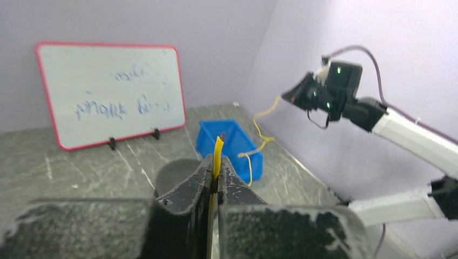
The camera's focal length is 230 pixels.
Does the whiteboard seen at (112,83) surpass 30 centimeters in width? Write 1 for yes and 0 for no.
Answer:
1
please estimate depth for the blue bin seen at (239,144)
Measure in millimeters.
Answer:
870 millimeters
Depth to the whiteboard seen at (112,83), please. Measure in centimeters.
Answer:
73.2 centimeters
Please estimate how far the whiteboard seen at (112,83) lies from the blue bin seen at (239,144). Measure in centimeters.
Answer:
47.5 centimeters
